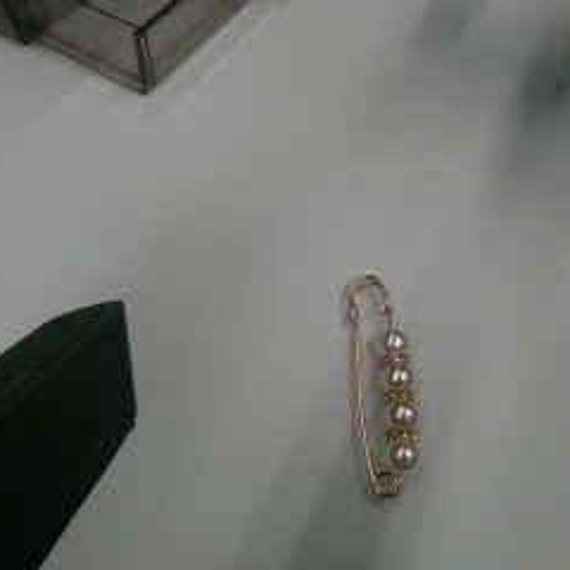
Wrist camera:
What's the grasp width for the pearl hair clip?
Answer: About 2.0 centimeters.
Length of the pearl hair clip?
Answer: About 7.8 centimeters.
